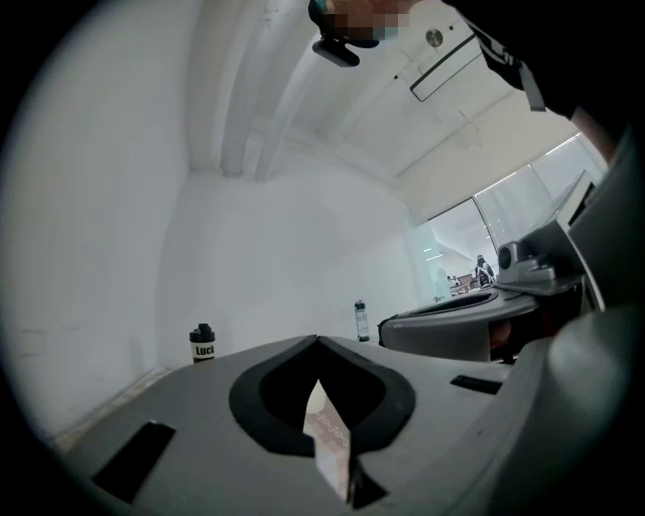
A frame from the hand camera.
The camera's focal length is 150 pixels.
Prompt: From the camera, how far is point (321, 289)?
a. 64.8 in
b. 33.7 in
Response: b

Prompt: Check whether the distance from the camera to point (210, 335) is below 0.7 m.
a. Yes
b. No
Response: a

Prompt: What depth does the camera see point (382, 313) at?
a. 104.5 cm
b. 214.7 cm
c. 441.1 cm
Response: a

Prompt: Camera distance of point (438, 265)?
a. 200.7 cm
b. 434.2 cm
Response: a

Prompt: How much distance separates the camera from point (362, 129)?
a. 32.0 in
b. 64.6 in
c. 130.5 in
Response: b

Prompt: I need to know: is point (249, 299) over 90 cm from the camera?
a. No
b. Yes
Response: a

